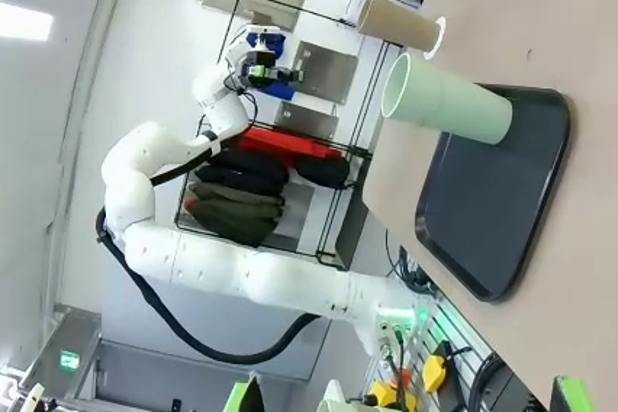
Q: Is the 20cm opening of the gripper too small for the pale mint green cup at <424, 96>?
A: no
Q: Look at the tall tapered matte tan-brown cup at <389, 21>. Is the pale mint green cup at <424, 96> closer to the camera than that, or farther?
A: closer
Q: In the image, should the pale mint green cup at <424, 96> move up or down to reach the tall tapered matte tan-brown cup at <389, 21>?
A: up
